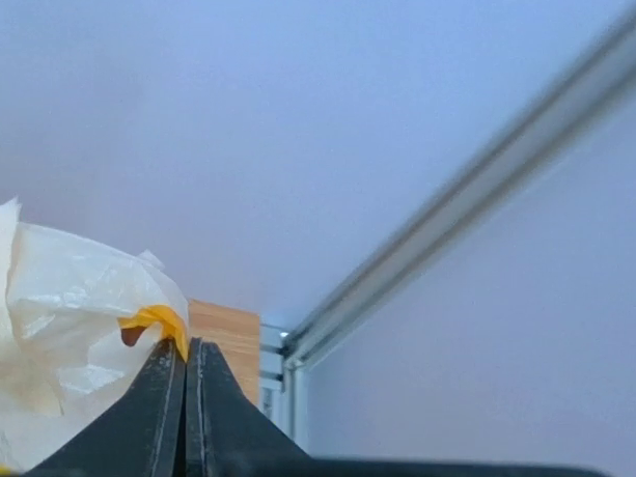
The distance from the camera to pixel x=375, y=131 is 0.477 m.
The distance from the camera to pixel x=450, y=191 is 0.535 m.
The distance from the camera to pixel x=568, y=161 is 0.474 m.
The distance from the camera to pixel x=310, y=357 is 0.695 m.
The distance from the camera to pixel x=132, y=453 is 0.080 m.
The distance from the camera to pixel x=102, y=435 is 0.087 m.
